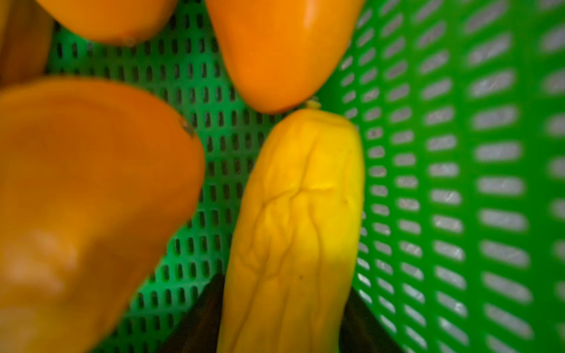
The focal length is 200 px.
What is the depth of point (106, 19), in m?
0.080
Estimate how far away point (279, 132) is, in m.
0.077
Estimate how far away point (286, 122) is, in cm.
7.8
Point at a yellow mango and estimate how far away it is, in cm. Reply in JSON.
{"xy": [293, 229], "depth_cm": 7.1}
